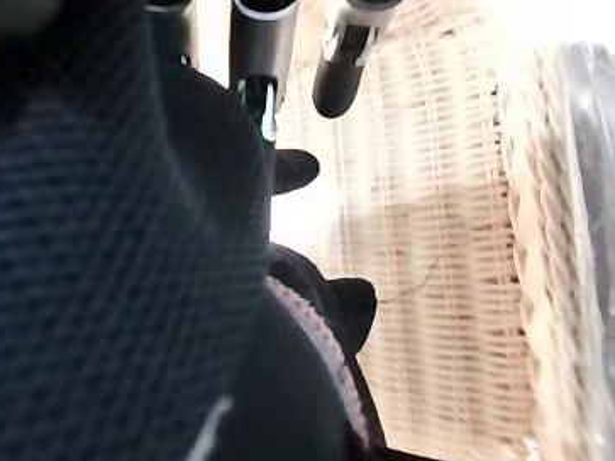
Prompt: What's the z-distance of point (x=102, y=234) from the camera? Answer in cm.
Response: Around 5.1 cm.

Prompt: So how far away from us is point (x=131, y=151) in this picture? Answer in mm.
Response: 55 mm from the camera.

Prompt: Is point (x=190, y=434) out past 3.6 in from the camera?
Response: no

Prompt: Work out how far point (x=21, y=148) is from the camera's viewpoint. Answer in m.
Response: Roughly 0.048 m from the viewpoint.

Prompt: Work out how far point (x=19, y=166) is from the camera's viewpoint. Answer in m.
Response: Roughly 0.048 m.

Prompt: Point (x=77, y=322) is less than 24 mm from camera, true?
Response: no

